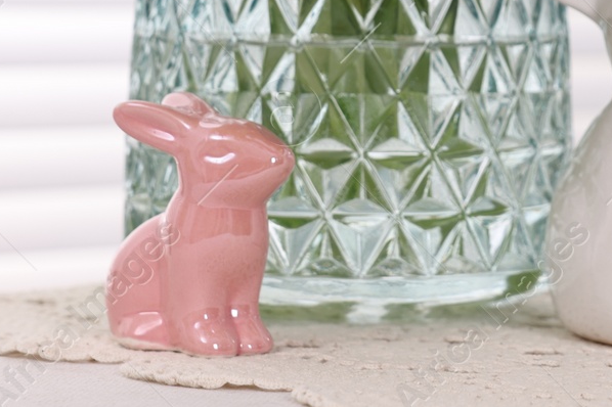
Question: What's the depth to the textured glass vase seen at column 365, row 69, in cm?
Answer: 77.2

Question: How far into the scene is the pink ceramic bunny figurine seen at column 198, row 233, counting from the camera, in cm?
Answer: 73.6

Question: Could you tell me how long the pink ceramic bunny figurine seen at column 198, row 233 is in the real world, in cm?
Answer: 8.0

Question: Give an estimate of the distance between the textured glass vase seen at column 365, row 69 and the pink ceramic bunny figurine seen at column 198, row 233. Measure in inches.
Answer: 3.2

